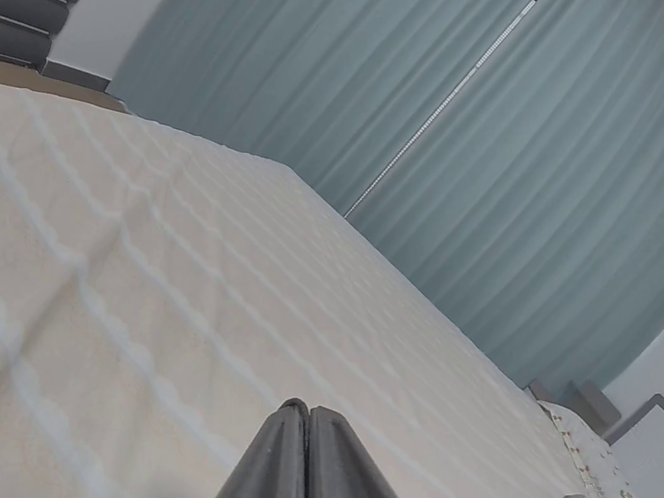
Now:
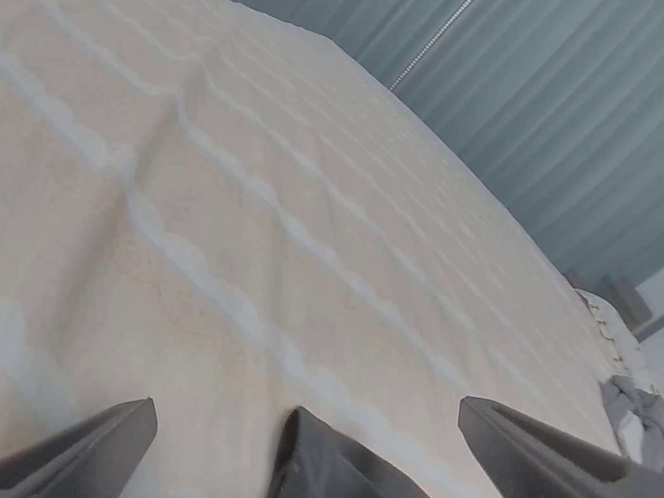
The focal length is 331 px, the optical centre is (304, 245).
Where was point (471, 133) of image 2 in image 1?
[426, 253]
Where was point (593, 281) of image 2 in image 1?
[558, 389]
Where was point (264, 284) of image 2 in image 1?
[117, 447]
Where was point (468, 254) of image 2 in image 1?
[382, 396]
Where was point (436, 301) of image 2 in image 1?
hidden
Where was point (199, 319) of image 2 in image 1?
[50, 472]
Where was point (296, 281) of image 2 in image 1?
[150, 445]
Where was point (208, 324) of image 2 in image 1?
[57, 477]
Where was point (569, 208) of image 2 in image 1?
[526, 319]
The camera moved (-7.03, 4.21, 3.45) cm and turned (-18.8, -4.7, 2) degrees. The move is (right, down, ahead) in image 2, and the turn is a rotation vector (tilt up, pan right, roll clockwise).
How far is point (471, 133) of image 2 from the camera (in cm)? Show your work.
In image 1: (426, 253)
Lens distortion: too large to triangulate
Depth ≈ 139.9 cm
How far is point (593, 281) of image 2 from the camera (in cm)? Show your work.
In image 1: (558, 389)
Lens distortion: too large to triangulate
Depth ≈ 150.6 cm
